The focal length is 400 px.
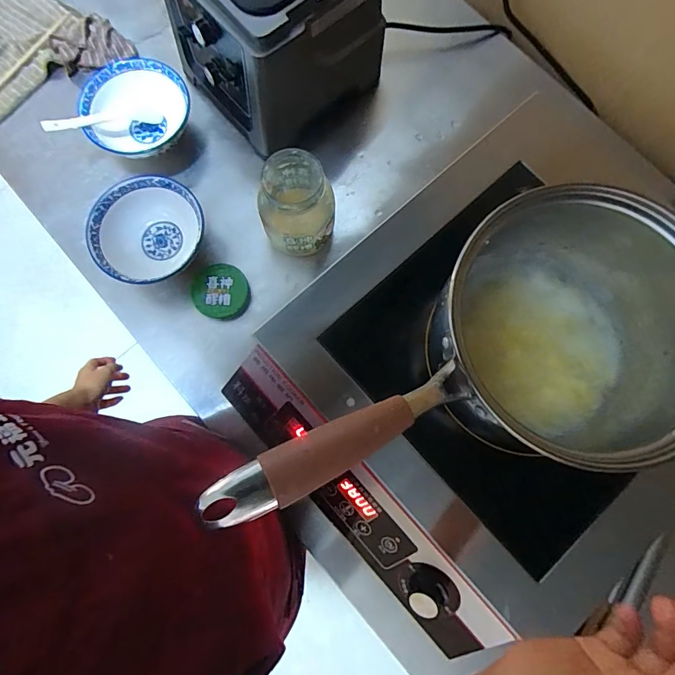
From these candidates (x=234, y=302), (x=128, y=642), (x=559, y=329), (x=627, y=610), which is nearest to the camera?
(x=128, y=642)

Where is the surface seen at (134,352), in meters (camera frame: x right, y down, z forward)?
(-0.661, 0.049, 1.309)

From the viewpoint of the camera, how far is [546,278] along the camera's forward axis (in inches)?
15.39

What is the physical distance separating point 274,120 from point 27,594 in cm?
61.5

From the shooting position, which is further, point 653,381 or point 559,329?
point 559,329

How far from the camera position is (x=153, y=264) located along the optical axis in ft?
1.967

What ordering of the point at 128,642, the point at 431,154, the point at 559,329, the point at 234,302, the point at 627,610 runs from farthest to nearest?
the point at 431,154 > the point at 234,302 > the point at 559,329 > the point at 627,610 > the point at 128,642

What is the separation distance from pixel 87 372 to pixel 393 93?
2.232ft

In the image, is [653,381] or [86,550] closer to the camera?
[86,550]

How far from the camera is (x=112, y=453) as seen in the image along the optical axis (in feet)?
0.895

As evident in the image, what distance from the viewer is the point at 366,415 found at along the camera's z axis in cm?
24.4

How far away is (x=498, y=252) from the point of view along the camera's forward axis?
38.6 cm

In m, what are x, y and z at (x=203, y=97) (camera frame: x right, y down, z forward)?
(-0.218, -0.389, 0.653)

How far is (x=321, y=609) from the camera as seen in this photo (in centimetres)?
122.4

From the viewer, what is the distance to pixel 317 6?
0.485m

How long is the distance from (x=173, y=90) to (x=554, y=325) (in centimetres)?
63.6

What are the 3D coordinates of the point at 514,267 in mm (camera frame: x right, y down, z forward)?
(173, -68, 392)

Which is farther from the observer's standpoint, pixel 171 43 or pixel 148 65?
pixel 171 43

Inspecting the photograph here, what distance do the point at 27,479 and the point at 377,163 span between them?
0.610 meters

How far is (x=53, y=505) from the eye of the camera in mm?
215

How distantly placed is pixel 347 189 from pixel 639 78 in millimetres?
521

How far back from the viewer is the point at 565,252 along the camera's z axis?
37.7cm

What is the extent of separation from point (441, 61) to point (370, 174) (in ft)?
0.837
